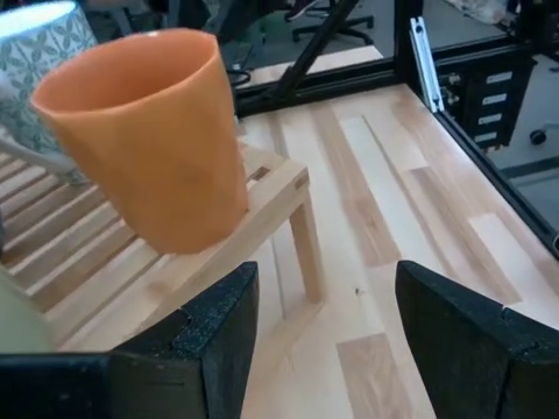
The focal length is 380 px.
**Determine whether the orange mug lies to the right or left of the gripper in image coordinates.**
Left.

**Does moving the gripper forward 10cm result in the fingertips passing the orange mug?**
Yes.

